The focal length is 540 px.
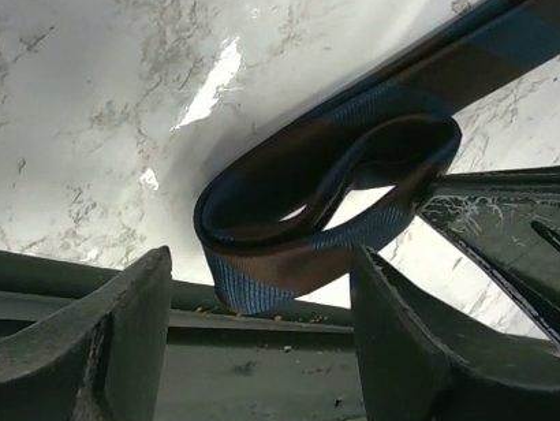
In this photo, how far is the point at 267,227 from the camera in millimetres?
172

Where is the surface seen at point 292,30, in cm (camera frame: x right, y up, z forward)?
(0.4, 5.4, 15.8)

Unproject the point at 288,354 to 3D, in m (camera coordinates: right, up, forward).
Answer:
(0.004, -0.075, 0.282)

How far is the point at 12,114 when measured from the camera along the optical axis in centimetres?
12.7

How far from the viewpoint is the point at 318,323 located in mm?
289

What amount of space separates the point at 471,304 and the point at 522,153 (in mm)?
143

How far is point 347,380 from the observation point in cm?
34.4

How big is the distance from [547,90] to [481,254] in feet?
0.423

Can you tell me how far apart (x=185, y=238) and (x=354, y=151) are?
2.61 inches

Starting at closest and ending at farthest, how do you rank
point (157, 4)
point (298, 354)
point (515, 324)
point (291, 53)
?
point (157, 4) < point (291, 53) < point (298, 354) < point (515, 324)

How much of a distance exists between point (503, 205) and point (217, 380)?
15.5 cm

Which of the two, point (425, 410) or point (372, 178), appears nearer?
point (425, 410)

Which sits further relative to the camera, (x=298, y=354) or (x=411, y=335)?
(x=298, y=354)

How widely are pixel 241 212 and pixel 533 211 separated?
0.093m

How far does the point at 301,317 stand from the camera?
0.274 meters

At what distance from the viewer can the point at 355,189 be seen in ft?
0.656

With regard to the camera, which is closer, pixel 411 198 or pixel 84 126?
pixel 84 126

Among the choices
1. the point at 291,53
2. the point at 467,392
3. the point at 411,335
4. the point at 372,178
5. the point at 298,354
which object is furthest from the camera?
the point at 298,354

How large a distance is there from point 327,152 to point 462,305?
0.805 ft

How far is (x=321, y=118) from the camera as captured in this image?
0.180m

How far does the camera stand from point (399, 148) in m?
0.197

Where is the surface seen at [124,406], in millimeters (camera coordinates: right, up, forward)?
(-29, -37, 100)

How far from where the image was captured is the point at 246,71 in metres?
0.158
